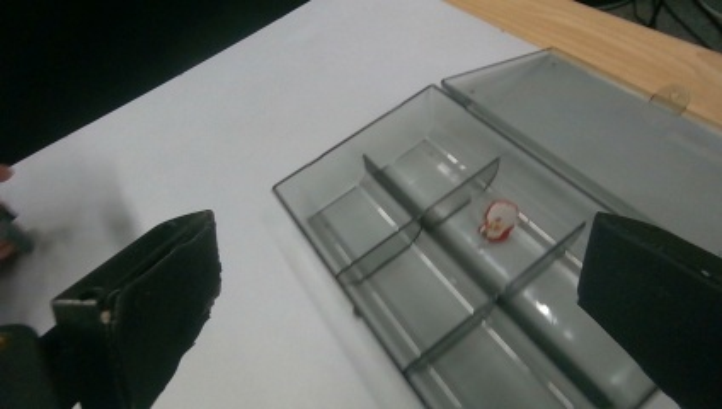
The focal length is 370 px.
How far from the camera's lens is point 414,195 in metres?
0.247

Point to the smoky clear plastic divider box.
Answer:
(443, 247)

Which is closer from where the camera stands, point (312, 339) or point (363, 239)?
point (312, 339)

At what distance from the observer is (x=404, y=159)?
10.40 inches

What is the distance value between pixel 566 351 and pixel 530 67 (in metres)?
0.218

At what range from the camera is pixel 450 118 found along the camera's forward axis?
0.813 feet

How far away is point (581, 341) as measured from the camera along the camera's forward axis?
18.1 cm

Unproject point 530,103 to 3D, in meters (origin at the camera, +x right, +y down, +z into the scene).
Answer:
(0.127, -0.075, 0.274)

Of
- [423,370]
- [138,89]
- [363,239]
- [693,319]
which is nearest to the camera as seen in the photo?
[693,319]

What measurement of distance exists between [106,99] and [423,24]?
35.2cm

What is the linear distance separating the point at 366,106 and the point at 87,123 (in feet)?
1.051

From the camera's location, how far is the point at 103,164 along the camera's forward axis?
1.074 ft

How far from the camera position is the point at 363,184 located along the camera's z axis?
0.847ft

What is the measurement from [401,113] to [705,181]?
185 millimetres

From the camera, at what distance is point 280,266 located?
239 mm

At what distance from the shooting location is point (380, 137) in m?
0.241

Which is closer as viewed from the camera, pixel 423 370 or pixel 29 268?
pixel 423 370

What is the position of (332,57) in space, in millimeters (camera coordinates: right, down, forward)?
(-26, -140, 352)
